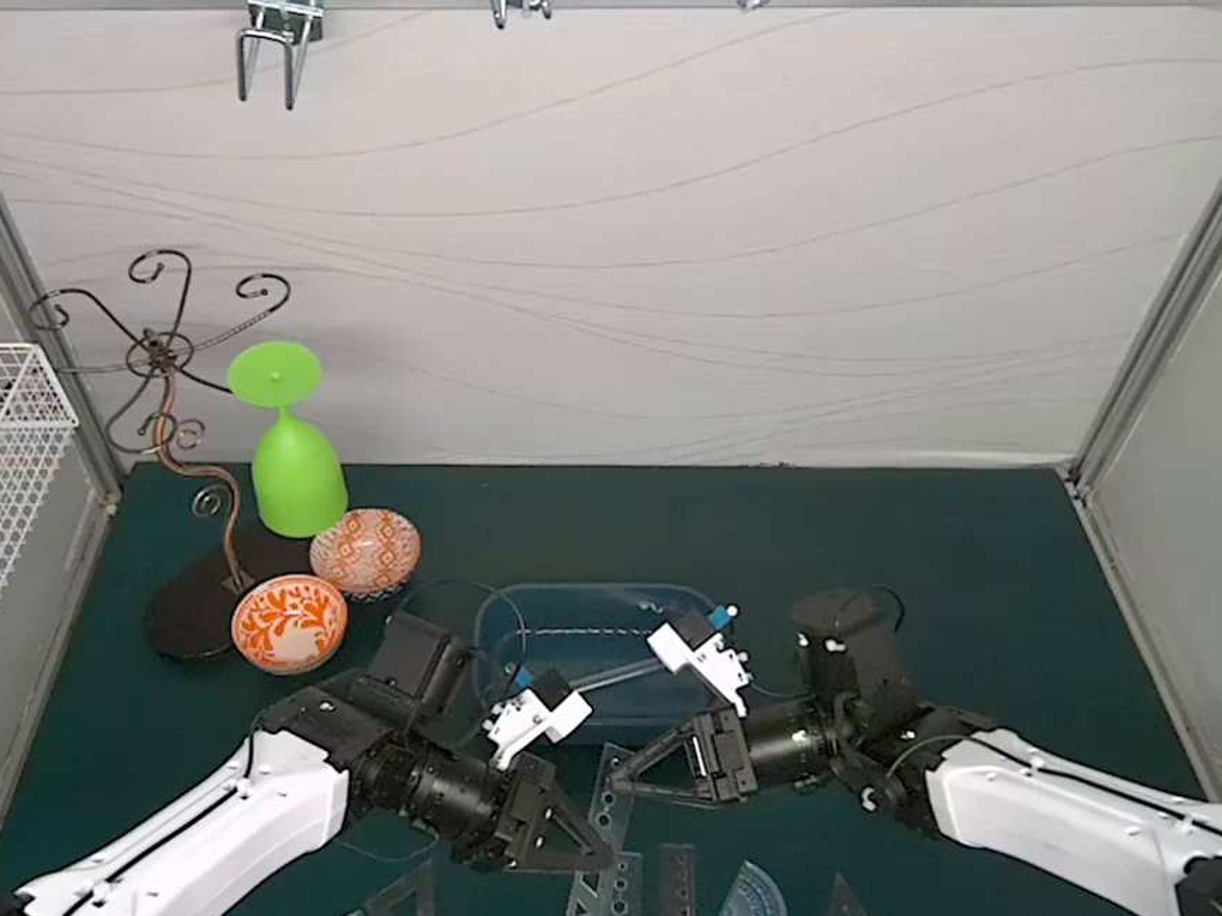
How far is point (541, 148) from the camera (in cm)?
95.8
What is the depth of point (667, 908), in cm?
90.6
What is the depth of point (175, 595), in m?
1.100
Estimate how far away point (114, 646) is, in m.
1.083
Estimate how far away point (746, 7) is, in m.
0.802
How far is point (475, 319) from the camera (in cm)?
110.9
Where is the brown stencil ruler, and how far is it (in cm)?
(678, 861), 92.5 cm
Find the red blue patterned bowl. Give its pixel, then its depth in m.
(374, 554), 1.145 m
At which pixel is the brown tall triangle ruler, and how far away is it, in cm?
(406, 909), 89.5 cm
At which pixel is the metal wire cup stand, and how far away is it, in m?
(192, 610), 1.074 m
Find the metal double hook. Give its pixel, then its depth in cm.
(282, 6), 79.5 cm
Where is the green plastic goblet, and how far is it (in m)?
(296, 485), 0.909 m
